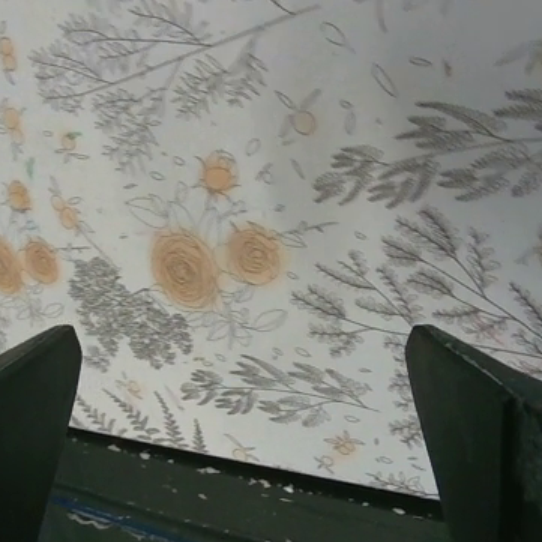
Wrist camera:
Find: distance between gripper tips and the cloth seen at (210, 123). 0.13 meters
